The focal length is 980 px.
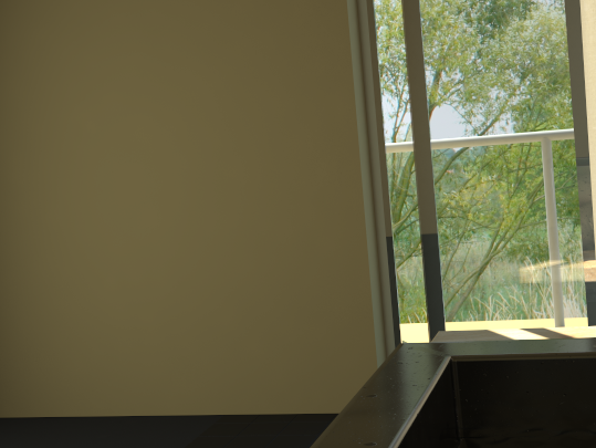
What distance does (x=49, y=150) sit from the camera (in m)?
4.04

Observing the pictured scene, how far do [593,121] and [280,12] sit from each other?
1.23 m

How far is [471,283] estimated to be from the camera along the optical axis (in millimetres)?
3756

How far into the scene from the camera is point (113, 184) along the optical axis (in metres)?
3.98

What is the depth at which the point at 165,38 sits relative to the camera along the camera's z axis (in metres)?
3.84

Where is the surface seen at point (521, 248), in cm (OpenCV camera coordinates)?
(85, 9, 368)

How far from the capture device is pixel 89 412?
13.5 feet

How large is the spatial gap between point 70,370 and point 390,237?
4.70ft

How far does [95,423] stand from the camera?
402cm

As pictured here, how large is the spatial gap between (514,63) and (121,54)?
5.05 ft

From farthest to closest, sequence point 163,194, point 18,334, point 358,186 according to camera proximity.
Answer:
point 18,334, point 163,194, point 358,186

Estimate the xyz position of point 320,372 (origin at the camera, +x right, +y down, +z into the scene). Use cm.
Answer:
(9, 57, 380)

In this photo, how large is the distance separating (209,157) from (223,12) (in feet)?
1.84

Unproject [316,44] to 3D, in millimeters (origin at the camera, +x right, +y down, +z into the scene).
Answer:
(71, -673, 3659)

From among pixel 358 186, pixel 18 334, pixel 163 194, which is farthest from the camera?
pixel 18 334

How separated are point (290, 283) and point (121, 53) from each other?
113cm

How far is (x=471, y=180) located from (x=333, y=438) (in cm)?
275

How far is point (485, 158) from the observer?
3685 mm

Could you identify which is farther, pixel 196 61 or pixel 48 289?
pixel 48 289

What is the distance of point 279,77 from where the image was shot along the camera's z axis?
3.72 m

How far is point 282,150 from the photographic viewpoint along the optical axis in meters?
3.75

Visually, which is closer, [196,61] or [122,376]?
[196,61]
